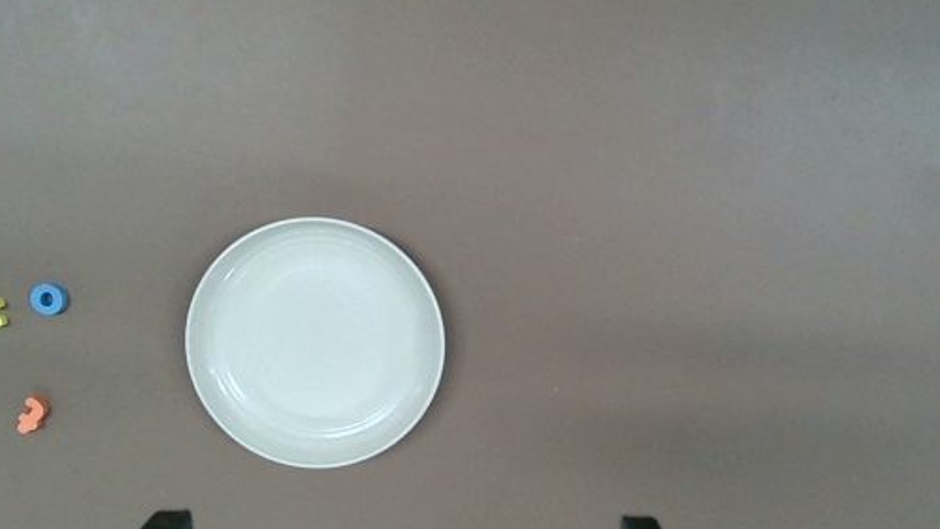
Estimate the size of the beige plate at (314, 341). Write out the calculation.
Real span: about 20.0 cm
Opposite edges: (185, 343), (445, 343)
Span in pixels = 445 - 185 = 260 px
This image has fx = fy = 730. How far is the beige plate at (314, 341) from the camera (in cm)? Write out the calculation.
Distance = focal length * real span / span in pixels = 730 * 20.0 / 260 = 56.2 cm
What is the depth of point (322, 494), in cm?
59.8
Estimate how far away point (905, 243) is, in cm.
57.4
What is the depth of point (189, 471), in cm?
59.5
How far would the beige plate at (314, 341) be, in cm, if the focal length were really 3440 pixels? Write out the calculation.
Distance = focal length * real span / span in pixels = 3440 * 20.0 / 260 = 264.6 cm
